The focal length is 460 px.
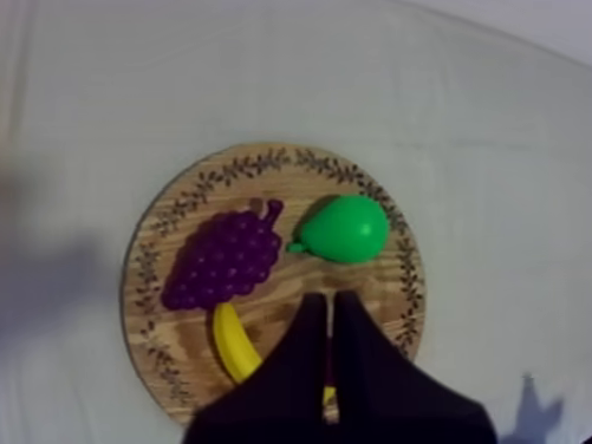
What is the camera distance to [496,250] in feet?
1.871

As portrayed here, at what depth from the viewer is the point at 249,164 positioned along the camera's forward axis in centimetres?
45.1

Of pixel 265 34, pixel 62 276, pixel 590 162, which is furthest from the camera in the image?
pixel 590 162

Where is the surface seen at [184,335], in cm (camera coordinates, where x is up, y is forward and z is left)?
(-10.4, 40.4, 10.3)

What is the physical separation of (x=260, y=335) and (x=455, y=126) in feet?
1.225

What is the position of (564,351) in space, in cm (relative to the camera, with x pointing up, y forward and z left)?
(-19.9, 59.1, -40.7)

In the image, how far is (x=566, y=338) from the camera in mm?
597

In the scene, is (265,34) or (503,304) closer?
(265,34)

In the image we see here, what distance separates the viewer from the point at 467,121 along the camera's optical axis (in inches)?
23.23

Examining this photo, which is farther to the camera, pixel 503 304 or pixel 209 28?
pixel 503 304

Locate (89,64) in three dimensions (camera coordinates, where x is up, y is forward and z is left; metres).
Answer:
(0.160, 0.413, 0.213)

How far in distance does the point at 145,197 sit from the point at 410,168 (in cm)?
30.9

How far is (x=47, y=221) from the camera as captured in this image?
15.01 inches

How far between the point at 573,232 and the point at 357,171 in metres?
0.411

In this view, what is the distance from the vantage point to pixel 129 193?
0.414 meters

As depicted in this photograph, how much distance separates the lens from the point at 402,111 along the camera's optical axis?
54.8 centimetres

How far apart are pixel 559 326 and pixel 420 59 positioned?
1.456 feet

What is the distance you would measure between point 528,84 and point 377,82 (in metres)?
0.311

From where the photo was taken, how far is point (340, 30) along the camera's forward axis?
1.743 feet

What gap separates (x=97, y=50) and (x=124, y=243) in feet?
0.666

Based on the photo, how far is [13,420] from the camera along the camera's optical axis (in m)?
0.338

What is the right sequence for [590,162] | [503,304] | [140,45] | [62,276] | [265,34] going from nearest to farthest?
[62,276]
[140,45]
[265,34]
[503,304]
[590,162]

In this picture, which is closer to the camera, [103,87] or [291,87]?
[103,87]
